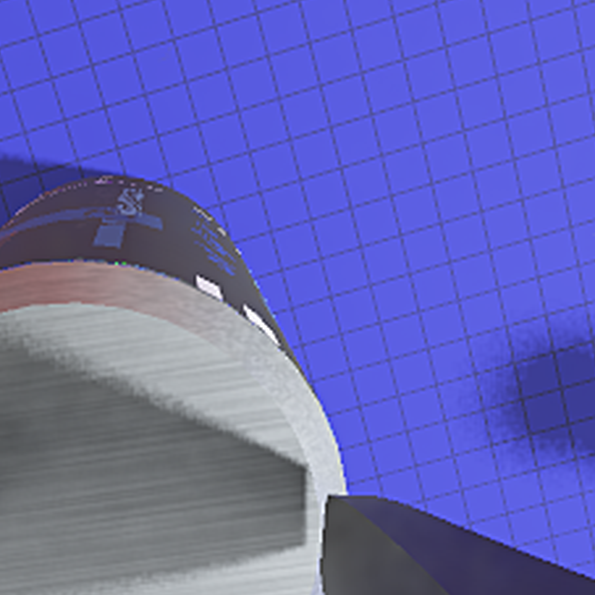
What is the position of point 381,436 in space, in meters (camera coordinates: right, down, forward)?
(0.020, 0.035, 0.244)

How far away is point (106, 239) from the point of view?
4.84 inches

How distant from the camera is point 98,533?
10.9 cm

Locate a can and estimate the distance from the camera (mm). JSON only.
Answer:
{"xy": [100, 473], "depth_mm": 108}

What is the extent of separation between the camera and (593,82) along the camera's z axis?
0.763 feet

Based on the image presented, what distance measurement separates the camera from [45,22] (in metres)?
0.211

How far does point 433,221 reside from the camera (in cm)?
23.4

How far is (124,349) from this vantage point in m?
0.105

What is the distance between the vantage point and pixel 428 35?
0.225m

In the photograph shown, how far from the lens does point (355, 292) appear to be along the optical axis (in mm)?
235
